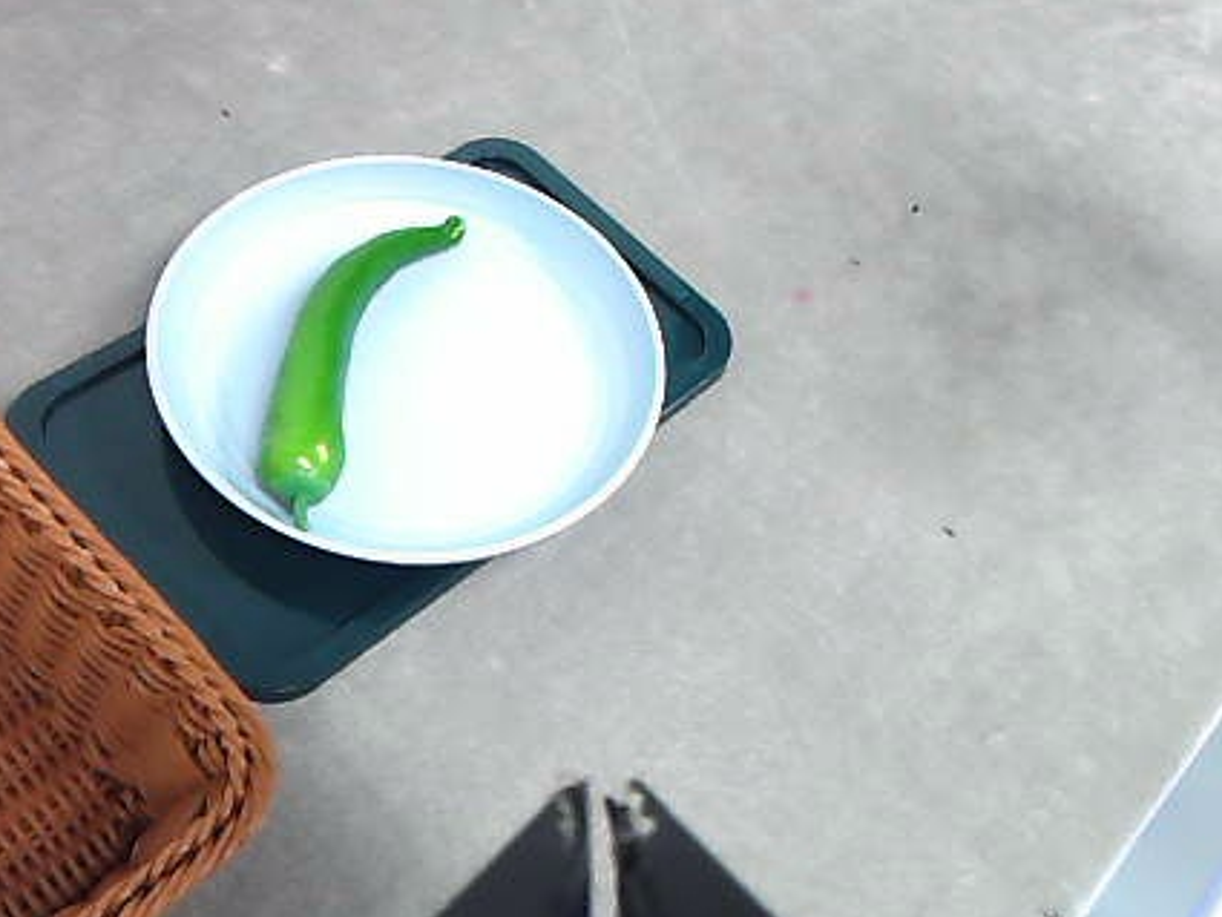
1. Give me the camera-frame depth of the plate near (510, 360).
I'd estimate 553 millimeters.
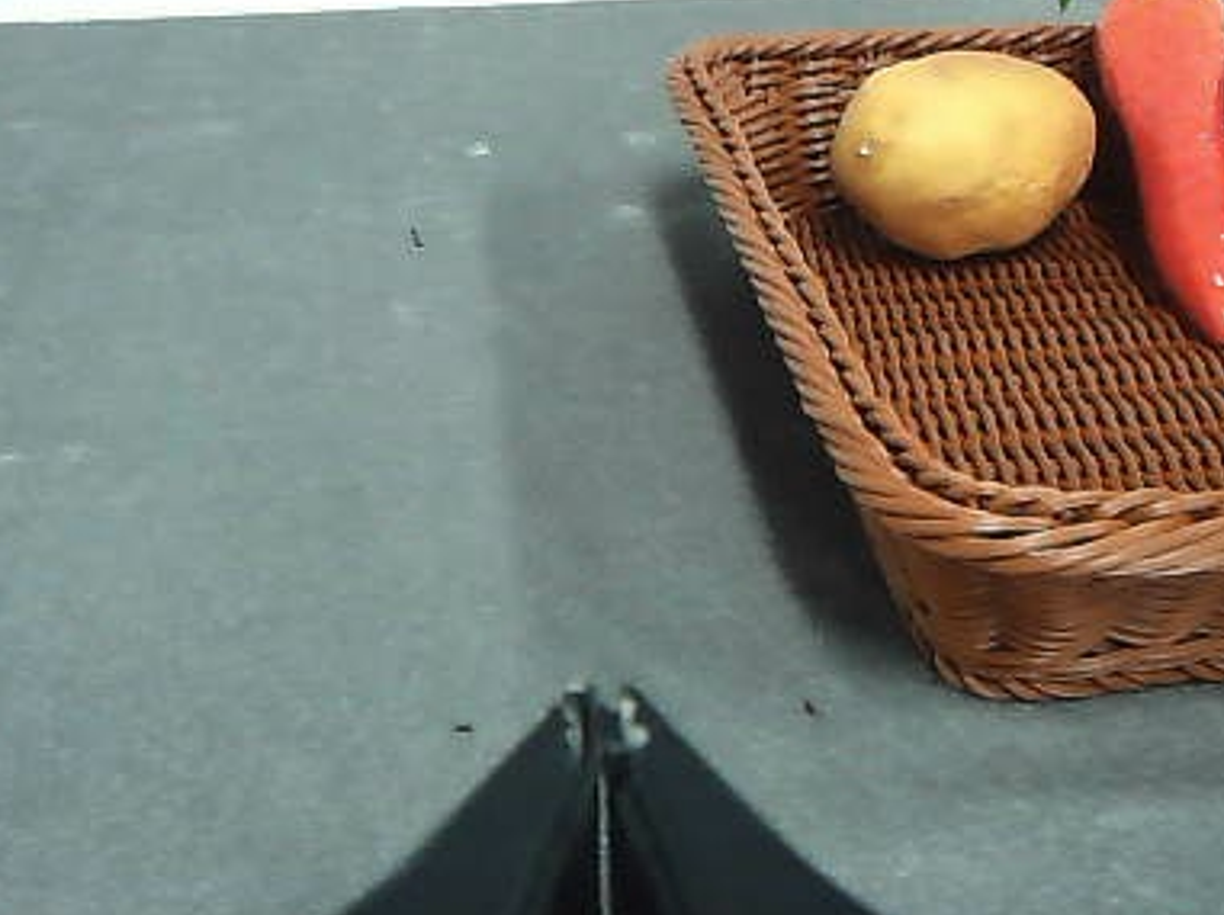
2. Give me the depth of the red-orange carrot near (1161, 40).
I'd estimate 459 millimeters.
